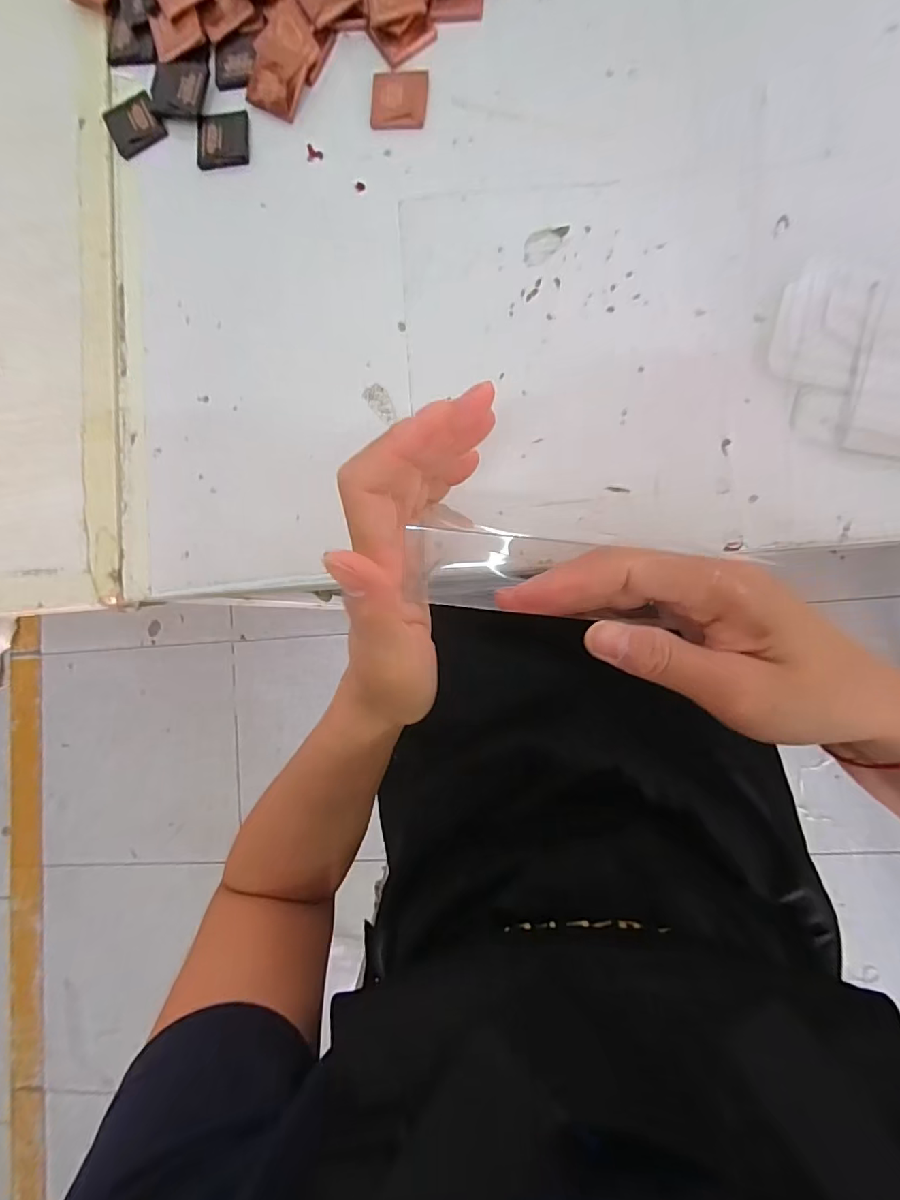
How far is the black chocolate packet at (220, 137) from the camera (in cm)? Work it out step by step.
Edge pixels: (223, 113), (223, 169)
Actual size ≈ 3.5 cm
Size in the image = 169 − 113 = 56 px
Focal length ≈ 510 px
Depth = focal length × actual size ÷ size in the image = 510 × 3.5 ÷ 56 = 31.9 cm
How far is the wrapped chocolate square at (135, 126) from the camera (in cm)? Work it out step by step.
Edge pixels: (112, 142), (158, 115)
Actual size ≈ 3.5 cm
Size in the image = √((158 − 112)² + (142 − 115)²) = 53 px
Depth = focal length × actual size ÷ size in the image = 510 × 3.5 ÷ 53 = 33.7 cm
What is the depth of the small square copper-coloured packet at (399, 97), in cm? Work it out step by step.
Edge pixels: (399, 70), (399, 130)
Actual size ≈ 3.7 cm
Size in the image = 130 − 70 = 60 px
Depth = focal length × actual size ÷ size in the image = 510 × 3.7 ÷ 60 = 31.4 cm
